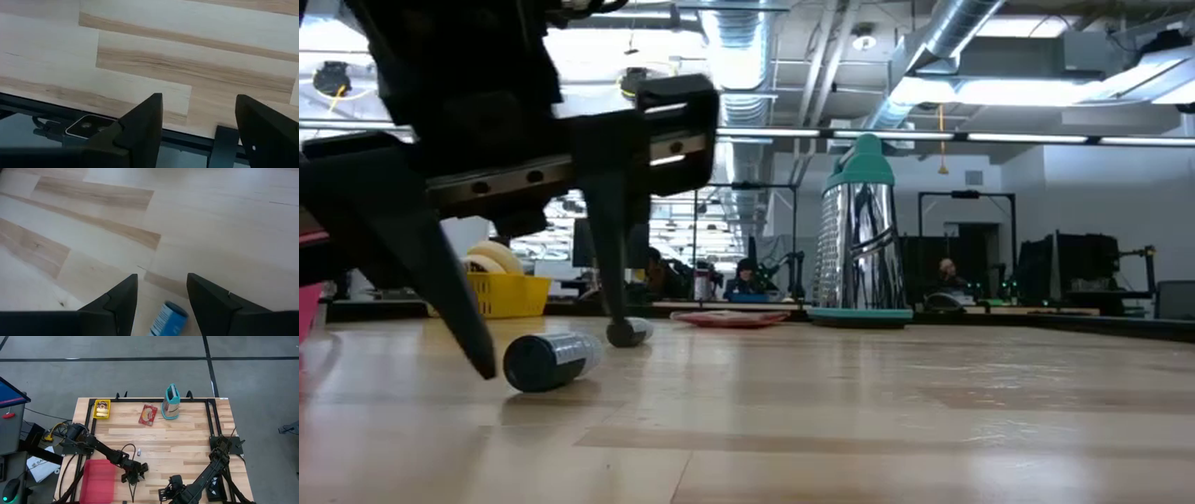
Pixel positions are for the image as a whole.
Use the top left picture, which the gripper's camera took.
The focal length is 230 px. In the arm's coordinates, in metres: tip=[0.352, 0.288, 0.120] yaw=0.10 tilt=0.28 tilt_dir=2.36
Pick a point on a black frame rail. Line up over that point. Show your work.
Black frame rail: pixel (39, 111)
Spot straight below the gripper: (212, 64)
Gap right in the picture ≈ -0.207 m
Gap up in the picture ≈ -0.064 m
Picture right, in the arm's axes = (cos(yaw), sin(yaw)) = (cos(0.10), sin(0.10)) = (0.995, 0.100)
Picture up, in the arm's axes = (-sin(yaw), cos(yaw)) = (-0.100, 0.995)
Move = gap right × picture right + gap up × picture up = -0.207 × (0.995, 0.100) + (-0.064) × (-0.100, 0.995) = (-0.200, -0.084) m
Target = tip + move = (0.352, 0.288) + (-0.200, -0.084) = (0.152, 0.204) m
Distance to move = √((-0.200)² + (-0.084)²) = 0.217 m
Lined up already (within 0.02 m)? 0.217 ≥ 0.02, so no
